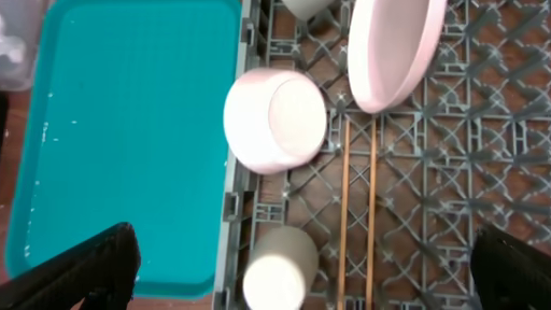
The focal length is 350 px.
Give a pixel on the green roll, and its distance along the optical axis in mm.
not found
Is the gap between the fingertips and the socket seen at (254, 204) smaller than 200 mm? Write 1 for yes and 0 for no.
can't see any socket
